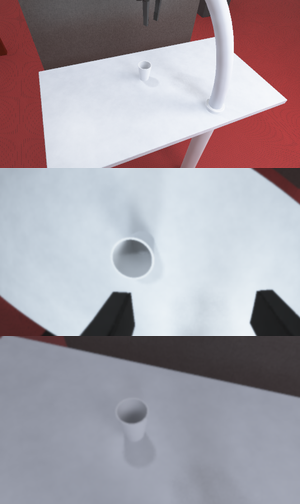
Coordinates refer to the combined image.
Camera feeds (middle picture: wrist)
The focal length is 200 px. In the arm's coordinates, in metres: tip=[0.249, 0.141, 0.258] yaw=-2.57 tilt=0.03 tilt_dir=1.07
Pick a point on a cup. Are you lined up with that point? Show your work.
Cup: pixel (134, 255)
Spot straight below the gripper: (185, 221)
Gap right in the picture ≈ -0.096 m
Gap up in the picture ≈ -0.061 m
Picture right, in the arm's axes = (cos(yaw), sin(yaw)) = (cos(-2.57), sin(-2.57)) = (-0.841, -0.541)
Picture up, in the arm's axes = (-sin(yaw), cos(yaw)) = (0.541, -0.841)
Move = gap right * picture right + gap up * picture up = -0.096 * (-0.841, -0.541) + (-0.061) * (0.541, -0.841) = (0.048, 0.103) m
New position = tip + move = (0.249, 0.141) + (0.048, 0.103) = (0.297, 0.244) m
Distance to move = sqrt(0.048^2 + 0.103^2) = 0.114 m
Lined up (within 0.02 m)? 0.114 >= 0.02, so no
